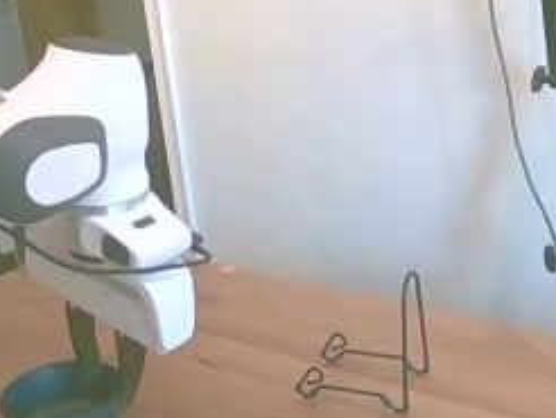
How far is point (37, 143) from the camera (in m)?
0.647
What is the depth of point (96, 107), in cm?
69.7
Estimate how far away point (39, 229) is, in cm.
82.9
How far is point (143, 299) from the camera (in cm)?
74.4
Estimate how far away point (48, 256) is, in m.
0.832
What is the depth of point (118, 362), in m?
0.810
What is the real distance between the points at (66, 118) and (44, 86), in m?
0.031
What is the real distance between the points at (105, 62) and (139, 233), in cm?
14.5
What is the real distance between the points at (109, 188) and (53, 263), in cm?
13.9
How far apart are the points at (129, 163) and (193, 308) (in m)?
0.135
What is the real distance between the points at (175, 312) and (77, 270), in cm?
11.5
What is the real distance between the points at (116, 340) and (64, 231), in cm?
12.1
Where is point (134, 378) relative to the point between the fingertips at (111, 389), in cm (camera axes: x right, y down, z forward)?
2.4, -1.8, -2.7
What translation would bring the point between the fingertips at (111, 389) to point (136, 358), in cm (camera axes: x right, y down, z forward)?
2.7, -4.0, -3.9
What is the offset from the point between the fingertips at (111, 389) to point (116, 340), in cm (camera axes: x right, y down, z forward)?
1.0, -5.9, -5.0
